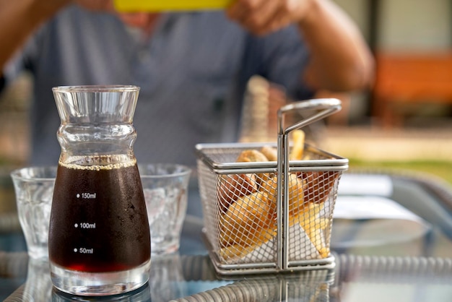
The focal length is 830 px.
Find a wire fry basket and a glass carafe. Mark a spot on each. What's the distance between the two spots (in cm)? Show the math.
Wire fry basket: pixel (271, 201), depth ≈ 62.4 cm
Glass carafe: pixel (97, 195), depth ≈ 57.5 cm
Gap in the image plane ≈ 12.3 cm
Depth gap = 62.4 - 57.5 = 4.9 cm
Straight-line distance = √(gap in the image plane² + depth gap²) = √(12.3² + 4.9²) = 13.2 cm
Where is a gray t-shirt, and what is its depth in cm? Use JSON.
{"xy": [164, 75], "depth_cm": 132.8}
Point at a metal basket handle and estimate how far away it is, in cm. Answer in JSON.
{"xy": [284, 162], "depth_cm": 61.5}
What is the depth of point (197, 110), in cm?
135.6
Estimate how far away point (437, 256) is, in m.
0.688
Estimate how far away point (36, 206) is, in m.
0.667
